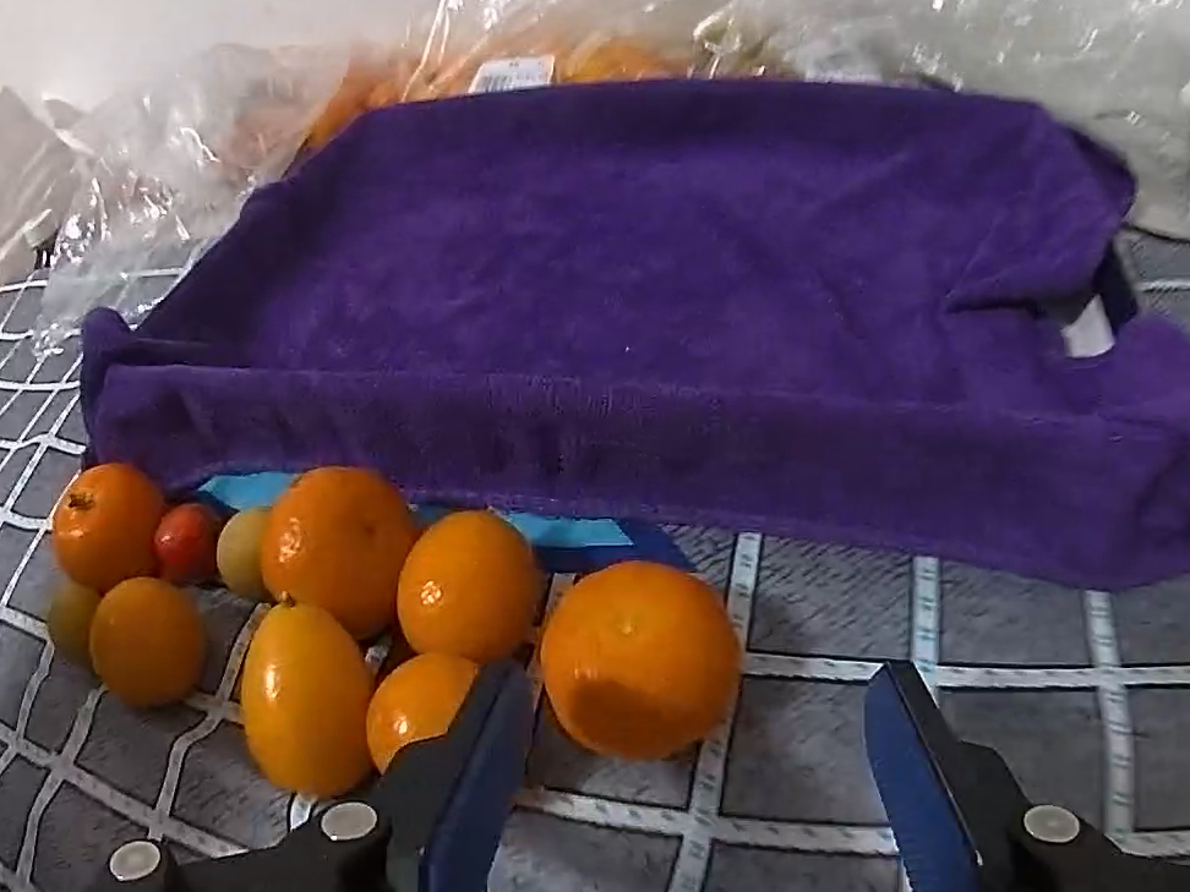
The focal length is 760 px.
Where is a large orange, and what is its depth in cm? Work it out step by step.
Position in the image: (639, 656)
Opposite edges: (593, 568), (681, 752)
Apparent size = sqrt((681 - 593)^2 + (752 - 568)^2) = 204 px
Physical size ≈ 4.0 cm
Depth = focal length * physical size / apparent size = 760 * 4.0 / 204 = 14.9 cm
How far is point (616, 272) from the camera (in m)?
0.255
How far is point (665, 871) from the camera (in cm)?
13.1
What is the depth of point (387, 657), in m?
0.169
